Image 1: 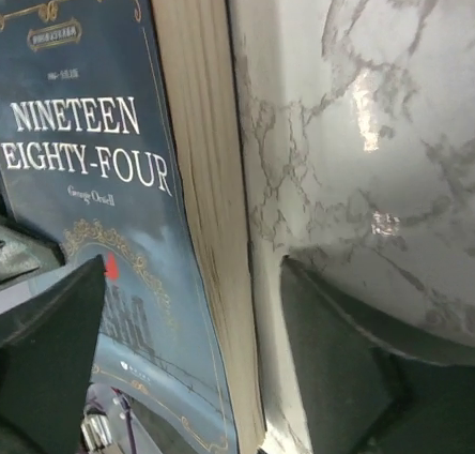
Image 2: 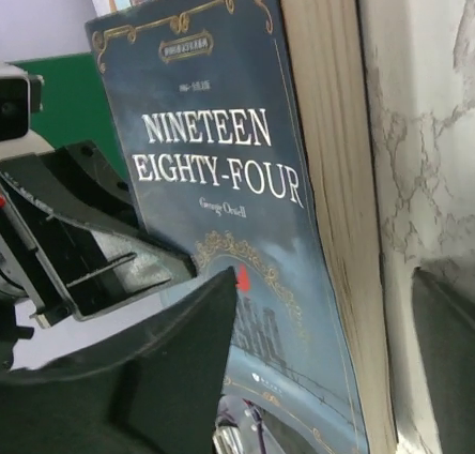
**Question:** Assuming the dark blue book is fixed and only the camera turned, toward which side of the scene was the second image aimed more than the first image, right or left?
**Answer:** left

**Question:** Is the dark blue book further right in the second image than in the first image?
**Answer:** yes

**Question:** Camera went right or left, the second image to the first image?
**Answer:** right

